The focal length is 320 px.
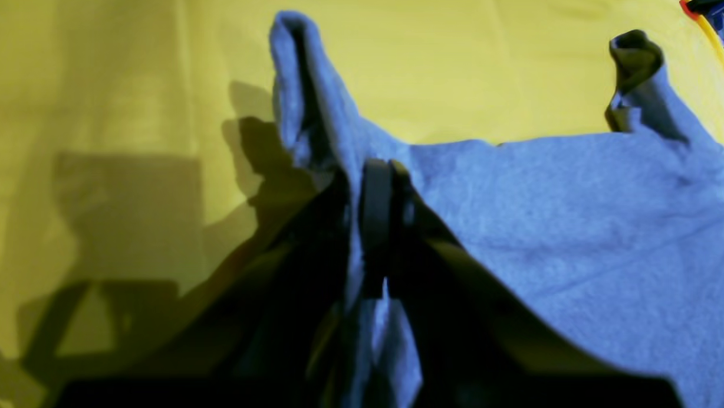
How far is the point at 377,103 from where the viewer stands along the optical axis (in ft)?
0.579

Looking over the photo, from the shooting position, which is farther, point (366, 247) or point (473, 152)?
point (473, 152)

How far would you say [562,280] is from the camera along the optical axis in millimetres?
176

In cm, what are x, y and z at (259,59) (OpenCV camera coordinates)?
(-4.9, -7.0, 15.6)

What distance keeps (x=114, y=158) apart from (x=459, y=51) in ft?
0.671

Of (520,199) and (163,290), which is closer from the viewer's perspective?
(163,290)

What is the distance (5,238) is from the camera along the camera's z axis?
0.102 m

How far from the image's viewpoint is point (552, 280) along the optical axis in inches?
6.79

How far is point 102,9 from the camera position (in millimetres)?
135

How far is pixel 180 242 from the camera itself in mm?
121

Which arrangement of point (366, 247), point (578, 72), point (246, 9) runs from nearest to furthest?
1. point (366, 247)
2. point (246, 9)
3. point (578, 72)

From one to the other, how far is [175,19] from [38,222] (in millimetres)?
101

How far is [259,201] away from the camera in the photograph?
137mm

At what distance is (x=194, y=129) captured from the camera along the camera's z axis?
134 mm

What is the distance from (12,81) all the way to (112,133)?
3.8cm

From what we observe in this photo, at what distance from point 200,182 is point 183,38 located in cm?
6.9

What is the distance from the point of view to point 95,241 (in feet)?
0.367

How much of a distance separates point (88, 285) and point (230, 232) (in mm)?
48

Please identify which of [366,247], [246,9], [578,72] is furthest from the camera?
[578,72]

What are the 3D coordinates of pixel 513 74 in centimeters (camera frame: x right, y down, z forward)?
(11.1, -9.5, 23.5)

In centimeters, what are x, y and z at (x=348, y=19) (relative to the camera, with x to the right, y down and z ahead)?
(-0.8, -10.7, 18.7)

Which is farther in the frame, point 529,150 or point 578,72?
point 578,72

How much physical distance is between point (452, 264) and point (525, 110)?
198 millimetres
